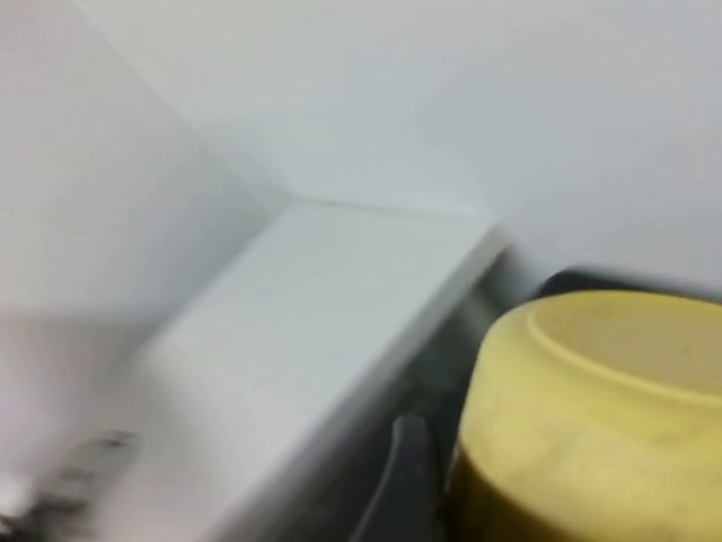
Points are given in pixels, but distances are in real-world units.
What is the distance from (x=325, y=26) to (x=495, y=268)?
1.171 ft

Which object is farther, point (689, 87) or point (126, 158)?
point (126, 158)

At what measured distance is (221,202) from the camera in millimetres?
1393

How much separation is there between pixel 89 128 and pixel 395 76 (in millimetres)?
761

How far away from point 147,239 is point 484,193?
79.1 cm

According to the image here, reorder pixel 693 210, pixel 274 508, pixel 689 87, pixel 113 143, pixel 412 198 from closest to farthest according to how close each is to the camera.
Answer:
1. pixel 689 87
2. pixel 693 210
3. pixel 274 508
4. pixel 412 198
5. pixel 113 143

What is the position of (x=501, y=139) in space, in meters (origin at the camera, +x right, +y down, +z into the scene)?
(0.141, -0.131, 0.644)

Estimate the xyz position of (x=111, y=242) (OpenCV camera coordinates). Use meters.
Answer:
(-0.451, -0.069, 1.284)

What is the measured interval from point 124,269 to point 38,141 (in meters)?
0.27

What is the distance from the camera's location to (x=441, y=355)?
2.743ft

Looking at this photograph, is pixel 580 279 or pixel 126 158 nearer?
pixel 580 279

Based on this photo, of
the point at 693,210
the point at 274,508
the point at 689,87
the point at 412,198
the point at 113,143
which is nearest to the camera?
the point at 689,87

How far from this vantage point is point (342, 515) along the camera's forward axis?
2.394 ft

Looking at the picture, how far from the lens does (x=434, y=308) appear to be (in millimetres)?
781

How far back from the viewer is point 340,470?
753mm

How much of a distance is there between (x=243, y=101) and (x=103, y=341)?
22.71 inches

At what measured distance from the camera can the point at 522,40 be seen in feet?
1.72

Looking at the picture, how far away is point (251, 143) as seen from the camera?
114.8 cm

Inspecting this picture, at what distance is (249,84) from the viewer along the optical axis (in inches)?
37.53

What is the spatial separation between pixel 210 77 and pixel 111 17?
0.24 meters

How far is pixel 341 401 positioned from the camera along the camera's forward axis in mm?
744

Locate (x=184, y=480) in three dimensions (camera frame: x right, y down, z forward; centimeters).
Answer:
(-19.7, 23.8, 80.8)

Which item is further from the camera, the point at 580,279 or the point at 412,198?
the point at 412,198
